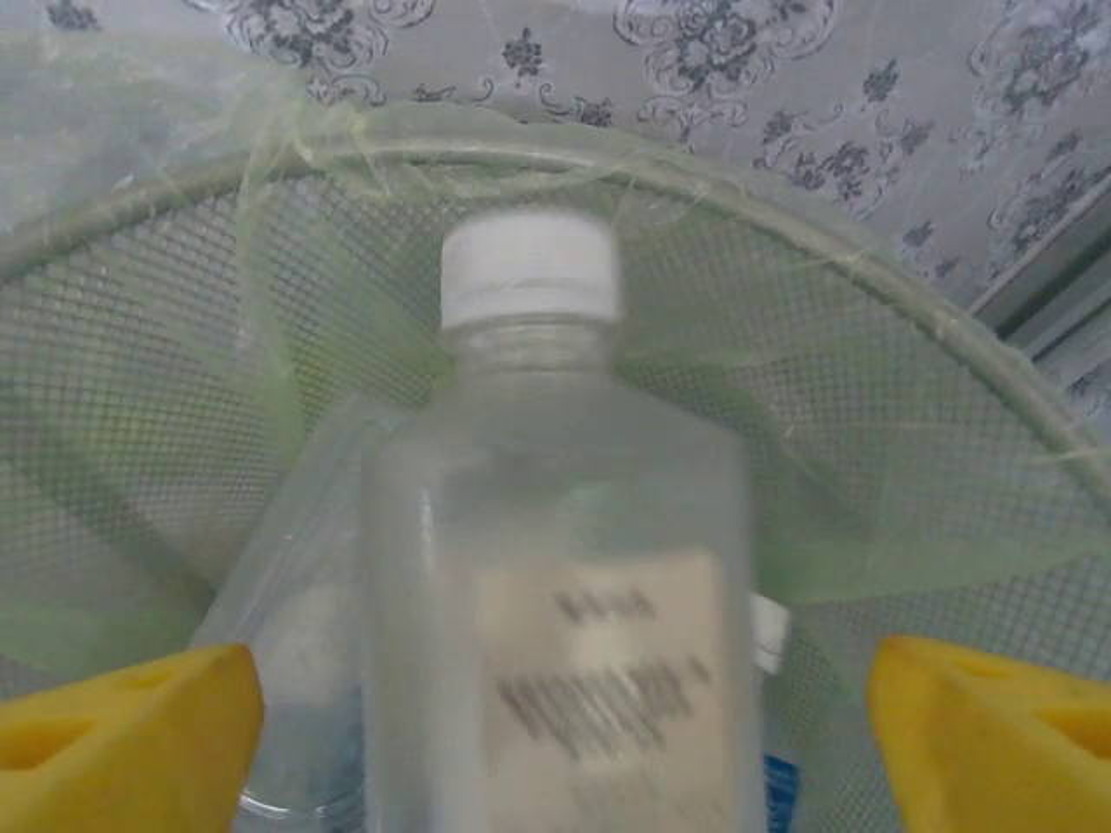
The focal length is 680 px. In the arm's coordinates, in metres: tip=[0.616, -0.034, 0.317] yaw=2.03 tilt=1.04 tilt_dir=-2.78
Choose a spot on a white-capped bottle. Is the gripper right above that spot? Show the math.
White-capped bottle: at (561, 686)
Going straight down, the gripper lands at: (558, 685)
Offset right in the picture: about 0.000 m
Offset up in the picture: about 0.000 m
Picture right, in the arm's axes = (cos(yaw), sin(yaw)) = (cos(2.03), sin(2.03)) = (-0.443, 0.896)
Picture up, in the arm's axes = (-sin(yaw), cos(yaw)) = (-0.896, -0.443)
Move = offset right * picture right + offset up * picture up = 0.000 * (-0.443, 0.896) + 0.000 * (-0.896, -0.443) = (0.000, 0.000) m
New position = tip + move = (0.616, -0.034) + (0.000, 0.000) = (0.616, -0.034) m
Distance to move = sqrt(0.000^2 + 0.000^2) = 0.000 m
Lined up (within 0.02 m)? 0.000 < 0.02, so yes
